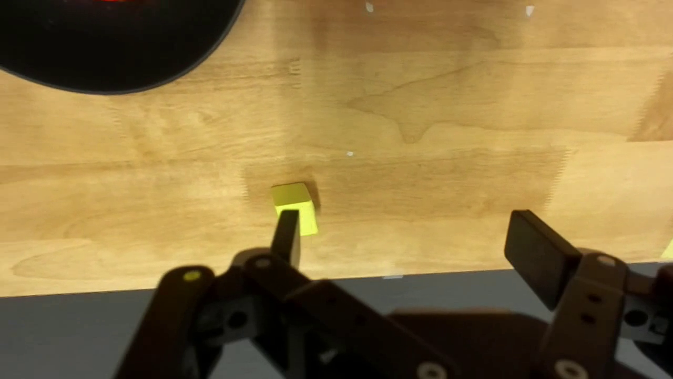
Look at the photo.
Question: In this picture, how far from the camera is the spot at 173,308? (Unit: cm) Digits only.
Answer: 9.3

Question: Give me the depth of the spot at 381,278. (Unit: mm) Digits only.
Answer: 407

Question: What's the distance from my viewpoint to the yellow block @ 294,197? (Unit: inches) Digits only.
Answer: 12.0

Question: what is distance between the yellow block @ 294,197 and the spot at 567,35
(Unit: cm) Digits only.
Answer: 22.4

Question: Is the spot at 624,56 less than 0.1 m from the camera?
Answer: nope

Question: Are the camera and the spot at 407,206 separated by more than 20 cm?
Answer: yep

